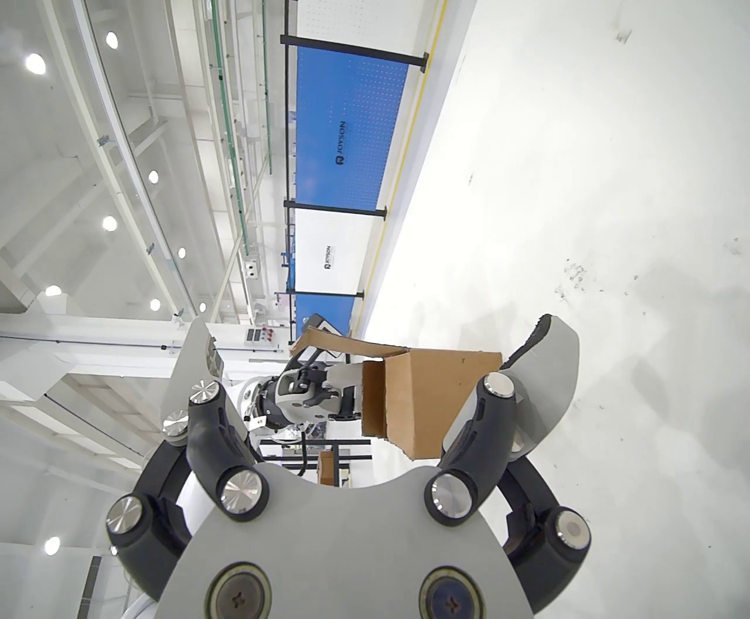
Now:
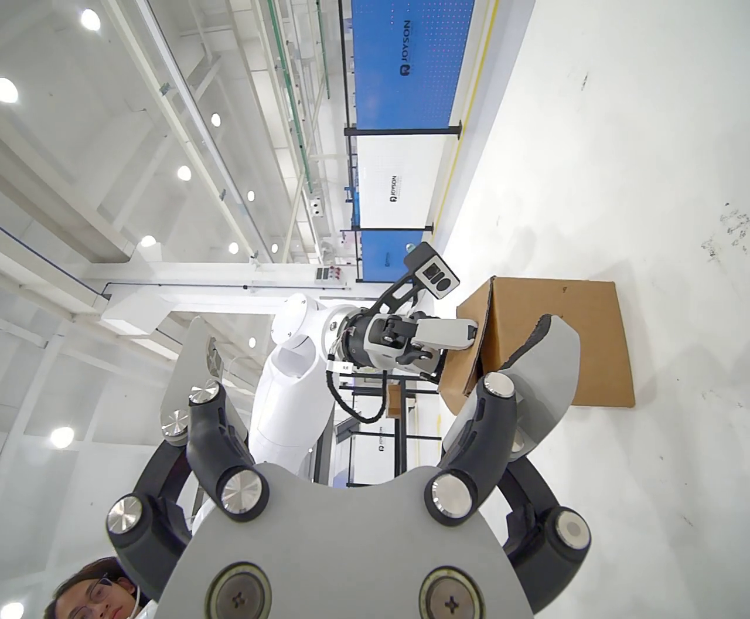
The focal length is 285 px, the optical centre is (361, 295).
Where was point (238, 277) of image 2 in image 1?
[157, 336]
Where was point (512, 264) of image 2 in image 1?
[426, 316]
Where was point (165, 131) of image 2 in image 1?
[95, 180]
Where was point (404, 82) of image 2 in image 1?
[339, 170]
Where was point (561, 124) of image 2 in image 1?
[452, 209]
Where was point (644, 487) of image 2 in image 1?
hidden
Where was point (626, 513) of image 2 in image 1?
hidden
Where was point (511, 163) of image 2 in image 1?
[422, 236]
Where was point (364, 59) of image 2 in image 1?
[307, 144]
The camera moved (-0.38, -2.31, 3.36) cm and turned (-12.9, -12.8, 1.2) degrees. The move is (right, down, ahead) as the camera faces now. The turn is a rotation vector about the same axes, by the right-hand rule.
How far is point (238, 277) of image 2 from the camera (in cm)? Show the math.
In image 1: (157, 336)
Lens distortion: small
Corrected for the turn = (157, 336) rotated by (12.9, 12.8, -1.2) degrees = (243, 273)
Disparity in x = 243 − 238 = 5 px, too small to triangulate
Depth ≈ 328.1 cm
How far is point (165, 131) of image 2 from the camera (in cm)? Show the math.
In image 1: (95, 180)
Lens distortion: too large to triangulate
Depth ≈ 317.8 cm
